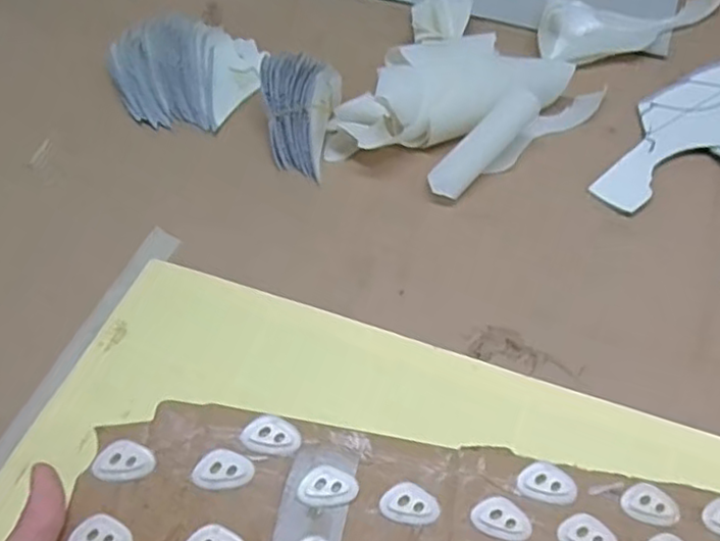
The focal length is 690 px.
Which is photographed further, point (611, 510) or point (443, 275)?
point (443, 275)

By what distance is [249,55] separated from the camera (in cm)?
55.7

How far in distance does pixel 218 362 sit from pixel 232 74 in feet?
0.818

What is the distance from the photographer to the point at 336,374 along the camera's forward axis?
1.322 feet

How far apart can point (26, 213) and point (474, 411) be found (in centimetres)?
33.3

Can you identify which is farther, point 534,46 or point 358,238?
point 534,46

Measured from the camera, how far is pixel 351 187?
1.611 feet

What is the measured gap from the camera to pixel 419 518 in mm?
300

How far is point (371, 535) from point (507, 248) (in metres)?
0.229

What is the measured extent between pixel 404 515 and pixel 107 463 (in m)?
0.131

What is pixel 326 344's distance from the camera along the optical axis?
0.408 m

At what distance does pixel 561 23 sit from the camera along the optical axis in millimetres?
568

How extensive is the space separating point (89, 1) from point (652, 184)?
488 mm

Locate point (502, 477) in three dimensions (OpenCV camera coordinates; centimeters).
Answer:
(6.4, 9.3, 31.0)

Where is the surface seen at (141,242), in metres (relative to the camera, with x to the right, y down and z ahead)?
(-0.147, -0.019, 0.463)

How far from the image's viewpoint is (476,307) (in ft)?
1.431

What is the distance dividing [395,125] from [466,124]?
0.053 metres

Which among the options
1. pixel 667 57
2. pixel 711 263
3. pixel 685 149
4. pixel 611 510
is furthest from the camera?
pixel 667 57

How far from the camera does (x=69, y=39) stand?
0.566 m

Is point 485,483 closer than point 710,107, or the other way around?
point 485,483

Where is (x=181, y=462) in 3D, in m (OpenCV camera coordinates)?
(-0.078, 0.084, 0.302)

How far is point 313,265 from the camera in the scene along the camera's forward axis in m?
0.450

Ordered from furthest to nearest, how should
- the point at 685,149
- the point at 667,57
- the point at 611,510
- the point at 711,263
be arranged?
the point at 667,57 > the point at 685,149 > the point at 711,263 > the point at 611,510
